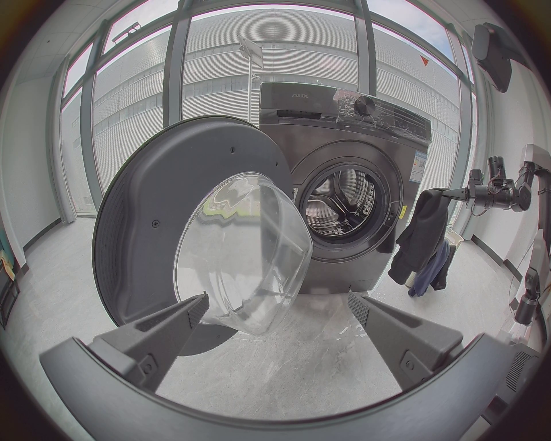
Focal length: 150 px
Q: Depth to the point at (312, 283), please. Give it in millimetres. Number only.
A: 645
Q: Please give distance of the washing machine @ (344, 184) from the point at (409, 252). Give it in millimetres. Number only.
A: 468
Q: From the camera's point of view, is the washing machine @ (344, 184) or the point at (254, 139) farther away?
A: washing machine @ (344, 184)
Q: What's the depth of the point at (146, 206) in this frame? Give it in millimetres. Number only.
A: 108
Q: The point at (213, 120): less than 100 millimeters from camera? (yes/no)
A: no
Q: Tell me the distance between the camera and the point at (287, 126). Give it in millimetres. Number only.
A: 367
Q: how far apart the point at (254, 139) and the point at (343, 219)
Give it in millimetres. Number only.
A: 751
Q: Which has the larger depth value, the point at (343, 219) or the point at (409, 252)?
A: point at (343, 219)
